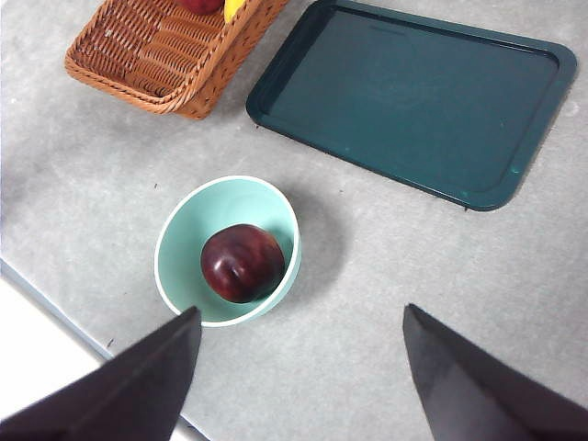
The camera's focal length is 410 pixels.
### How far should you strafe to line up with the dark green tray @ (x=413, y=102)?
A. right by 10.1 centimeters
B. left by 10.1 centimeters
A. right by 10.1 centimeters

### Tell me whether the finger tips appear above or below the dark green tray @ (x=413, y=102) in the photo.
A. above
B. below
B. below

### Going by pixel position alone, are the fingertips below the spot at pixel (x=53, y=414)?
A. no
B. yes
A. no

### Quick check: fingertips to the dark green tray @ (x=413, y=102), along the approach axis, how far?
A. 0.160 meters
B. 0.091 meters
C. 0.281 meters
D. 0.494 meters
C. 0.281 meters

